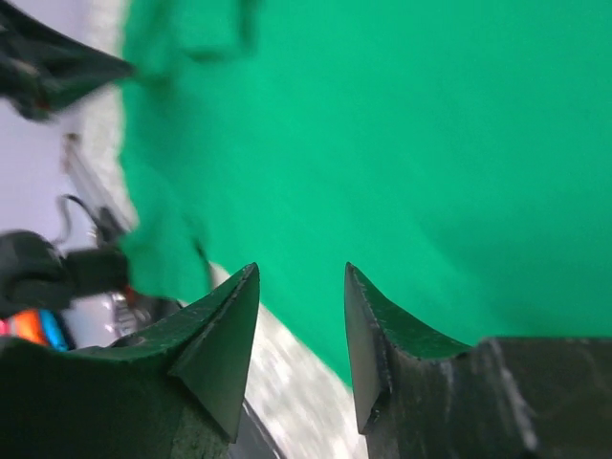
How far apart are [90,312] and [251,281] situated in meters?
0.609

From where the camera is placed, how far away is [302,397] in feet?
0.902

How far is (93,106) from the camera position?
518 mm

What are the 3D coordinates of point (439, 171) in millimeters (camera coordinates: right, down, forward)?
(61, -27, 183)

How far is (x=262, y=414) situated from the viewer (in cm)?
31.4

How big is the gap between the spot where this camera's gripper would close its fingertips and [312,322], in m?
0.119

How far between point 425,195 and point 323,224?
7.2 cm

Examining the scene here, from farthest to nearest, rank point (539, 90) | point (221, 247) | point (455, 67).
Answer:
point (221, 247) → point (455, 67) → point (539, 90)

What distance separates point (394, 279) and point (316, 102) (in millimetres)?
117

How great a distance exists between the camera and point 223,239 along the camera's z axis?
1.053ft

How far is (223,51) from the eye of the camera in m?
0.293

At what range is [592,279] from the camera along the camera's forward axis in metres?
0.145

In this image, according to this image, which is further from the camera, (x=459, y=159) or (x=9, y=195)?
(x=9, y=195)

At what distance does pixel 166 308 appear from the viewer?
41.0cm

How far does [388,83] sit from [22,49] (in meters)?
0.298

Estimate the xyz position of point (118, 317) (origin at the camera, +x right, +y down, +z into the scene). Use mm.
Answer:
(-256, 119, 489)

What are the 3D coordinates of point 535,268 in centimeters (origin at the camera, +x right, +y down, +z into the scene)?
(9.4, 1.7, 15.9)

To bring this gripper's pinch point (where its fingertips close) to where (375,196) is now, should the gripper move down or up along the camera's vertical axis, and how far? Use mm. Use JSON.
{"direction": "up", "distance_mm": 36}

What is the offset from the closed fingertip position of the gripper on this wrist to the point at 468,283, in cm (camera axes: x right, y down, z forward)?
(8.0, 0.8, 3.1)

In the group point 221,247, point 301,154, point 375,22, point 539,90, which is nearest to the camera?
point 539,90

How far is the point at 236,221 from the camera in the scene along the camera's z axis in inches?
12.00

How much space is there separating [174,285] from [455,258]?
0.296 metres

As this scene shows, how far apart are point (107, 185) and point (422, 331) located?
53.4 centimetres

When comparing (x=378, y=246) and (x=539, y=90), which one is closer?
(x=539, y=90)

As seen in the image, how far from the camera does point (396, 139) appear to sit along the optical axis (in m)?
0.197

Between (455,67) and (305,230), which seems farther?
(305,230)

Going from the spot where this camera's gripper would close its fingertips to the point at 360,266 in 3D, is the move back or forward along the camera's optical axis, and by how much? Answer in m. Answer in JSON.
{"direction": "forward", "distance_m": 0.075}
